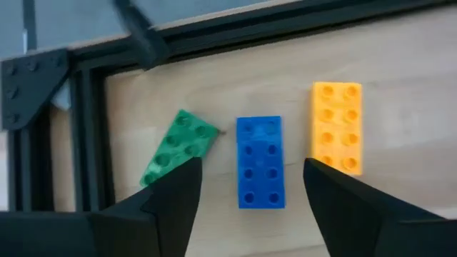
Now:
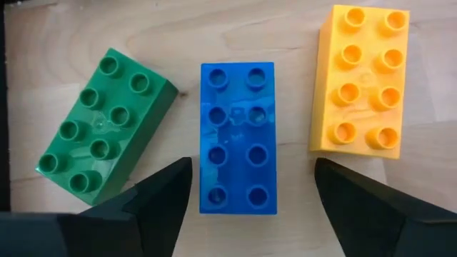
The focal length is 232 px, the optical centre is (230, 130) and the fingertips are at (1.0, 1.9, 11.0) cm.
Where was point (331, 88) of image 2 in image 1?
[317, 134]
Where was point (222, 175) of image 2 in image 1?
[251, 185]
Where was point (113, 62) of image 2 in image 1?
[183, 119]
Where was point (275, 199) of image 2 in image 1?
[284, 199]
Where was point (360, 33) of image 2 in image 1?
[331, 101]
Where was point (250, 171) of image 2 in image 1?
[268, 183]
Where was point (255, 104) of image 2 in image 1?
[271, 143]
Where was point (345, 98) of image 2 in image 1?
[325, 141]
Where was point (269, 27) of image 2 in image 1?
[277, 87]
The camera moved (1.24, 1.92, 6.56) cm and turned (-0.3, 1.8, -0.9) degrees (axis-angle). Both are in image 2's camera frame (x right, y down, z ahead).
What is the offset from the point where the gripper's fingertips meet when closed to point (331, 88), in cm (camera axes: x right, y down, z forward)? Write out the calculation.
In image 1: (317, 134)
Lens distortion: small
Without the rotation = (317, 134) rotated by (0.3, -1.8, 0.9) degrees = (309, 134)
Parallax in y = 134 - 88 = 46 px
Pixels from centre = 134 - 130 = 4 px
Depth = (focal length * move down - pixels from centre * move ahead) / parallax = (232 * 1.92 - 4 * 6.56) / 46 = (445.44 - 26.24) / 46 = 419.2 / 46 = 9.1 cm
Right of the camera = (x - centre x) * depth / focal length = (331 - 230) * 9.1 / 232 = 4.0 cm
Down from the camera = (y - centre y) * depth / focal length = (88 - 130) * 9.1 / 232 = -1.6 cm
From the fingertips = (right, down, depth) - fingertips = (4.0, -1.6, 9.1) - (1.0, 1.9, 11.0) = (3.0, -3.5, -1.9) cm
Between the fingers? no
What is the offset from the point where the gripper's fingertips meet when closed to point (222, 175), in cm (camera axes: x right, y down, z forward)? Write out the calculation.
In image 1: (251, 185)
Lens distortion: small
Without the rotation = (251, 185) rotated by (0.3, -1.8, 0.9) degrees = (243, 184)
Parallax in x = 243 - 222 = 21 px
Pixels from centre = 243 - 230 = 13 px
Depth = (focal length * move right - pixels from centre * move ahead) / parallax = (232 * 1.24 - 13 * 6.56) / 21 = (287.68 - 85.28) / 21 = 202.4 / 21 = 9.6 cm
Right of the camera = (x - centre x) * depth / focal length = (222 - 230) * 9.6 / 232 = -0.3 cm
Down from the camera = (y - centre y) * depth / focal length = (175 - 130) * 9.6 / 232 = 1.9 cm
From the fingertips = (right, down, depth) - fingertips = (-0.3, 1.9, 9.6) - (1.0, 1.9, 11.0) = (-1.3, 0.0, -1.4) cm
Between the fingers? yes
